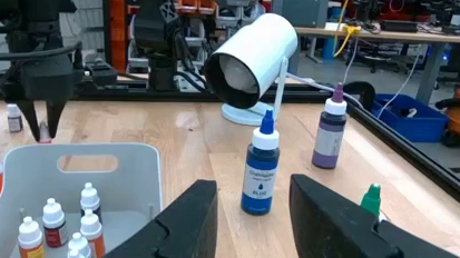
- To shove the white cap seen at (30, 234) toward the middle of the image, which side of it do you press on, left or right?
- left
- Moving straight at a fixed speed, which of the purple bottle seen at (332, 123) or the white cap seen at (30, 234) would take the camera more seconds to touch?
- the purple bottle
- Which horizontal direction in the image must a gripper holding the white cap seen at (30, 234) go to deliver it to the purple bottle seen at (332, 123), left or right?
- right
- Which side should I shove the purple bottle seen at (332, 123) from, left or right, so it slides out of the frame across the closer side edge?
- left
